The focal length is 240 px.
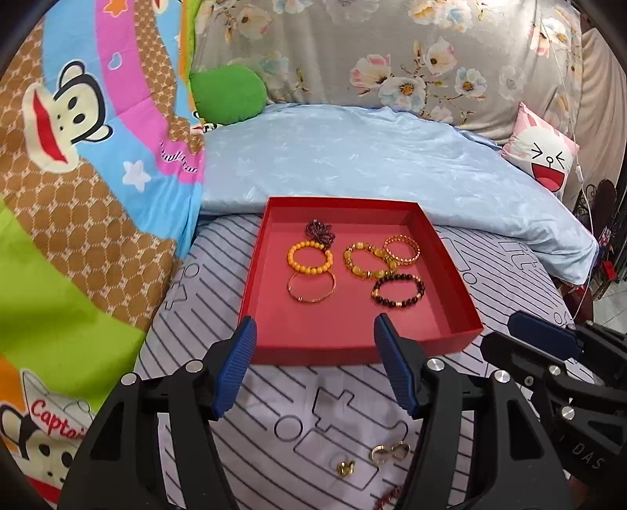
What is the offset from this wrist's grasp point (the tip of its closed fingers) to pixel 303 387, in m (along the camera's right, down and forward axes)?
(-0.010, 0.091, 0.075)

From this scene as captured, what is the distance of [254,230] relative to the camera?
0.376 meters

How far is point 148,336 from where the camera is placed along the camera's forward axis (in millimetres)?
229

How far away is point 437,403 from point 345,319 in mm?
211

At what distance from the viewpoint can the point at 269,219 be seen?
1.175ft

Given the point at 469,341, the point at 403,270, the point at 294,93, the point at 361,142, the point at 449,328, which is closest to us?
the point at 469,341

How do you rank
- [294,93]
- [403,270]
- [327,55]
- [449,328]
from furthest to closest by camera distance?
[294,93]
[327,55]
[403,270]
[449,328]

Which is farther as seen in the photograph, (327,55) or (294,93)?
(294,93)

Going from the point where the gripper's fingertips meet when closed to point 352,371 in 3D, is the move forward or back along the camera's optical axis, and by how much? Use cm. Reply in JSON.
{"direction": "forward", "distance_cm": 8.7}

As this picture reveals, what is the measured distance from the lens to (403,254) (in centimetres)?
34.3

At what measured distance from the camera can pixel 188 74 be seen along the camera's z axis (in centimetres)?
60.8

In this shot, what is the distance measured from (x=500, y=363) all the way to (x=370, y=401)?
0.458 ft

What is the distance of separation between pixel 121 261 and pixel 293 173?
1.111 ft

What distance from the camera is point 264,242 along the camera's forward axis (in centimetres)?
32.1

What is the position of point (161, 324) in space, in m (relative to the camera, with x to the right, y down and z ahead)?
(-0.185, 0.084, 0.242)

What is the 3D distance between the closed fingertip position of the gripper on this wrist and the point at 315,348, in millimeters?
72

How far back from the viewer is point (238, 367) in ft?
0.289

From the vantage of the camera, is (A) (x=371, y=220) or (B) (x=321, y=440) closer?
(B) (x=321, y=440)

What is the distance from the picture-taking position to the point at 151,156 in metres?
0.345

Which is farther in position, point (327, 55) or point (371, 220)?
point (327, 55)

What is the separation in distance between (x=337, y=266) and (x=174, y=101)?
0.555 meters

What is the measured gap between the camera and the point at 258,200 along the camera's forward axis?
0.379 meters

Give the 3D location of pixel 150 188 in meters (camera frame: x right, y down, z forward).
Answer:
(-0.279, -0.114, 0.334)

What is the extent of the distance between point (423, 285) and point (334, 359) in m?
0.159

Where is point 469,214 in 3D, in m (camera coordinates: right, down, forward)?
(0.292, -0.076, 0.381)

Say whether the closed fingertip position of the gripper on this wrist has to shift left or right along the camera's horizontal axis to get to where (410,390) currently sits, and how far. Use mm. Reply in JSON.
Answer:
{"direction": "right", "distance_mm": 33}
